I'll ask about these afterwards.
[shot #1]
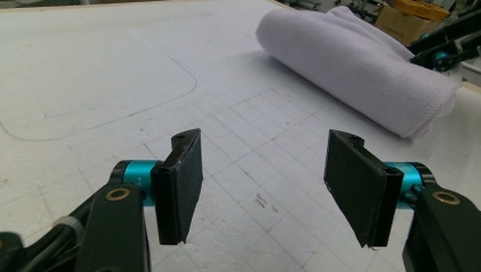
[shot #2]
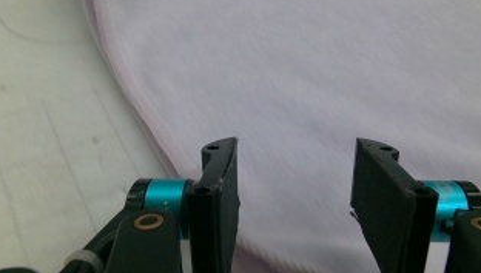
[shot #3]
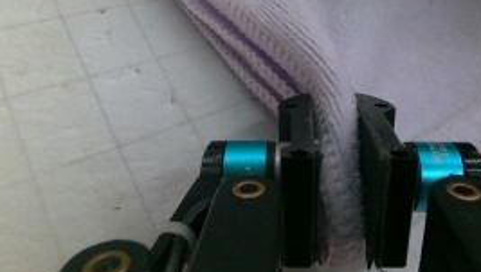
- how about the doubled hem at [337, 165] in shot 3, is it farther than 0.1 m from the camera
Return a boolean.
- false
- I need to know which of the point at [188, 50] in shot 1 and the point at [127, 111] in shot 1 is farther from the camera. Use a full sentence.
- Depth comparison of the point at [188, 50] in shot 1 and the point at [127, 111] in shot 1: the farther is the point at [188, 50] in shot 1.
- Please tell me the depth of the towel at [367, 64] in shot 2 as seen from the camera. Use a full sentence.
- The towel at [367, 64] in shot 2 sits 0.196 m from the camera.
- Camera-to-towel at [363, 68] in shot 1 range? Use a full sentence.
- From where the picture was taken, the towel at [363, 68] in shot 1 is about 0.218 m away.
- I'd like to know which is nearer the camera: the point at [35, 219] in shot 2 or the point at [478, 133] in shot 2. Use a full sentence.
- Of the point at [35, 219] in shot 2 and the point at [478, 133] in shot 2, the one in front from the camera's view is the point at [35, 219] in shot 2.
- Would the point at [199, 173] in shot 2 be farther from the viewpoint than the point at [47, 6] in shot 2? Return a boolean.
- false
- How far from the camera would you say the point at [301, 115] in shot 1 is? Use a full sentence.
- Along the camera's viewing axis, the point at [301, 115] in shot 1 is 0.224 m out.
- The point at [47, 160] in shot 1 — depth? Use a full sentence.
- The point at [47, 160] in shot 1 sits 0.142 m from the camera.
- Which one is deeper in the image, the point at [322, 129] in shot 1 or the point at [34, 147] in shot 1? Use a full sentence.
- As for the point at [34, 147] in shot 1 and the point at [322, 129] in shot 1, the farther away is the point at [322, 129] in shot 1.
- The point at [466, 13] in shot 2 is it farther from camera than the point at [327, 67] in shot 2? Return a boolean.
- true
